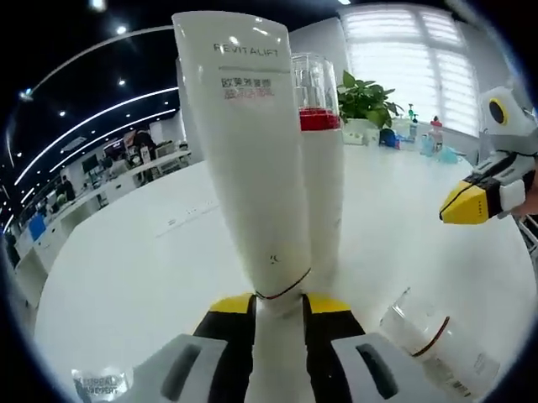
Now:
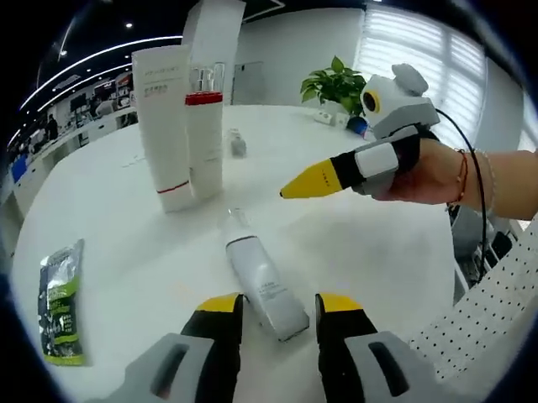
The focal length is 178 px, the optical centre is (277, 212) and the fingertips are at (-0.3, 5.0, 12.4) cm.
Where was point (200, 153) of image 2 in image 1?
[322, 215]
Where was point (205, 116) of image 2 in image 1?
[324, 151]
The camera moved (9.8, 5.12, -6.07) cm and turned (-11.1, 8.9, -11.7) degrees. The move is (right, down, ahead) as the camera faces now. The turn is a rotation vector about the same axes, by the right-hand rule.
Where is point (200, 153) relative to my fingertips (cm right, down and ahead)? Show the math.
Same point in image 1: (322, 215)
Lens distortion: too large to triangulate
Depth ≈ 17.9 cm
Right of the camera ≈ -8.6 cm
Down from the camera ≈ -6.7 cm
Offset = (right, down, depth) - fingertips = (-8.6, -6.7, 17.9) - (-0.3, 5.0, 12.4) = (-8.3, -11.7, 5.5) cm
Between the fingers? no
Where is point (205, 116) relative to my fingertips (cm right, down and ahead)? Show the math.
Same point in image 1: (324, 151)
Lens distortion: too large to triangulate
Depth ≈ 15.5 cm
Right of the camera ≈ -7.5 cm
Down from the camera ≈ -10.1 cm
Offset = (right, down, depth) - fingertips = (-7.5, -10.1, 15.5) - (-0.3, 5.0, 12.4) = (-7.2, -15.1, 3.1) cm
Between the fingers? no
